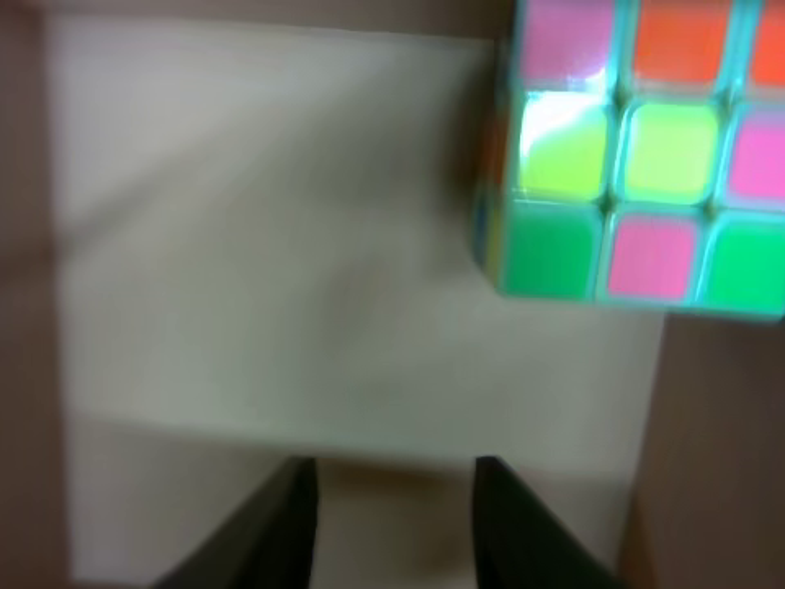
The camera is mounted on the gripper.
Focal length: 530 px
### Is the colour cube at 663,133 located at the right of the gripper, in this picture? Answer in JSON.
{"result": true}

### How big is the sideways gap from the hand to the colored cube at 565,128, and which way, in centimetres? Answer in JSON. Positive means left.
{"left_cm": -3.2}

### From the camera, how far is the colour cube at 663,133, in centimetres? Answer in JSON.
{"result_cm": 9.4}

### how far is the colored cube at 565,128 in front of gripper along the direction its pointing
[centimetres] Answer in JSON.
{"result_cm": 2.7}

